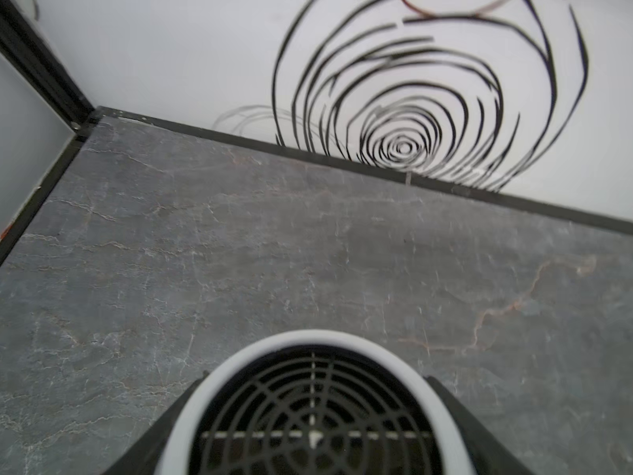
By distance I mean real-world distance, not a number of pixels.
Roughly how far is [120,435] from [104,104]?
14.79 inches

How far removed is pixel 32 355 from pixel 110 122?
25.3cm

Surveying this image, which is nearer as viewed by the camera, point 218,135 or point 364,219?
point 364,219

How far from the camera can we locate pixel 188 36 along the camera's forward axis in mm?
264

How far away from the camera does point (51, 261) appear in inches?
10.13

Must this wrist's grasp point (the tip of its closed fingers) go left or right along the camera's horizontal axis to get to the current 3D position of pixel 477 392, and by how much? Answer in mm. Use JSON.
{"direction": "right", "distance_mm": 150}

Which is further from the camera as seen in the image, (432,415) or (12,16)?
(12,16)

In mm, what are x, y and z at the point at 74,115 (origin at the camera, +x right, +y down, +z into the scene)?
(-320, -151, 347)

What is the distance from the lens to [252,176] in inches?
12.42

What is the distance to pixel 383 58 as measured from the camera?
252 mm

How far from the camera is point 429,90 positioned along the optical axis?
270mm

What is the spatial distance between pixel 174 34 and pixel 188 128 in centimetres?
10.4

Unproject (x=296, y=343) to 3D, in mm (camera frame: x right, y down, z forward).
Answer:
(-6, 31, 82)

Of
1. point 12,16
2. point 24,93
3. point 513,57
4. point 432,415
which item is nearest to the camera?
point 432,415

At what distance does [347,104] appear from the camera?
29.8cm

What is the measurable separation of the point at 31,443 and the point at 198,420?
10.40 inches

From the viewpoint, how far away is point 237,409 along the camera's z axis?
0.233 ft

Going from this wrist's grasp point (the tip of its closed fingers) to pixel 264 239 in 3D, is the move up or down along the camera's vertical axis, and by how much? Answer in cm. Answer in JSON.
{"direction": "up", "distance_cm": 4.9}

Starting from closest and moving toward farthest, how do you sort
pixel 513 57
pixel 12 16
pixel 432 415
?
pixel 432 415 → pixel 513 57 → pixel 12 16

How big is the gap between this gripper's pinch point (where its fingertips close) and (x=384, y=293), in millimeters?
192

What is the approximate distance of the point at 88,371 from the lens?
0.734 ft

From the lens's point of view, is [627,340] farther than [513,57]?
Yes

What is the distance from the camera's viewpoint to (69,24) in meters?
0.276

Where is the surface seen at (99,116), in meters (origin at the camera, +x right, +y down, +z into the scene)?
(-0.290, -0.152, 0.352)

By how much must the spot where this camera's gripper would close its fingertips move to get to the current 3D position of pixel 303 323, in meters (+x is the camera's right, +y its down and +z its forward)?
(-0.012, 0.026, 0.160)

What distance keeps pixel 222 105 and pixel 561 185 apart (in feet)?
1.421

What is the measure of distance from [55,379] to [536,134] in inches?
20.08
